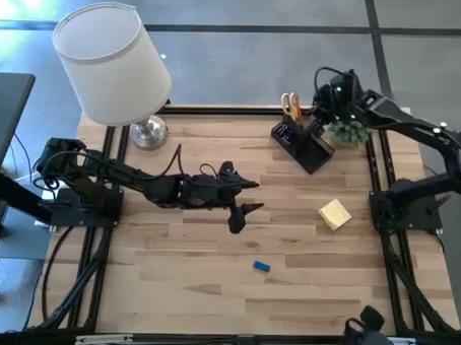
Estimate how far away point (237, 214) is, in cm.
79.5
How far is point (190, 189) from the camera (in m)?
0.731
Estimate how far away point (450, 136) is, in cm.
67.8
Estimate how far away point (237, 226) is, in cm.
79.0
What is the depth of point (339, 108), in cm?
88.6
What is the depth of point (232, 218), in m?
0.808
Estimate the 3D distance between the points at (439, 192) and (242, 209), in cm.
47.9
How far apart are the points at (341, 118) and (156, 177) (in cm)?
51.7
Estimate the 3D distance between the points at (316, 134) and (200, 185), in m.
0.388
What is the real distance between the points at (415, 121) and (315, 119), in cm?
26.5
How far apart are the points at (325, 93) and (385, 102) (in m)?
0.167
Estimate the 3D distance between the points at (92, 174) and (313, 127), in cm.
58.1
